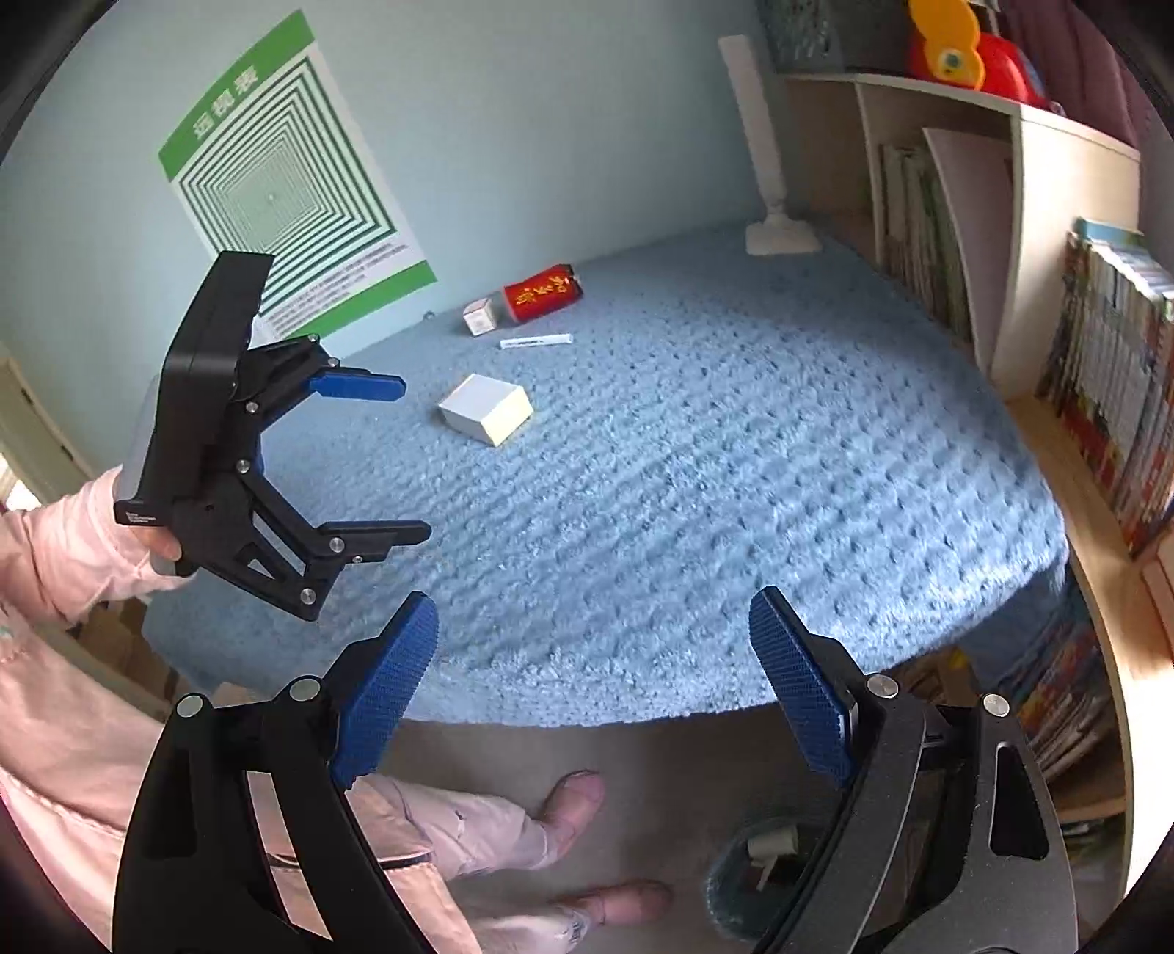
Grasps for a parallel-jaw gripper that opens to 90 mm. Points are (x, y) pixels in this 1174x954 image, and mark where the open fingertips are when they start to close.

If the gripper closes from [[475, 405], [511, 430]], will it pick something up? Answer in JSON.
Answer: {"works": false, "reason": "finger_hits_object"}

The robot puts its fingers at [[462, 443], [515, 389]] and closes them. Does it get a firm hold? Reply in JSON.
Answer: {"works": true}

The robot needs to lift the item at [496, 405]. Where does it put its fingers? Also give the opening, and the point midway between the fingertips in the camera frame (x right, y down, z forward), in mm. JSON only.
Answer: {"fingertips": [[480, 447], [533, 397]], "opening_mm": 81, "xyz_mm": [-91, -62, 474]}

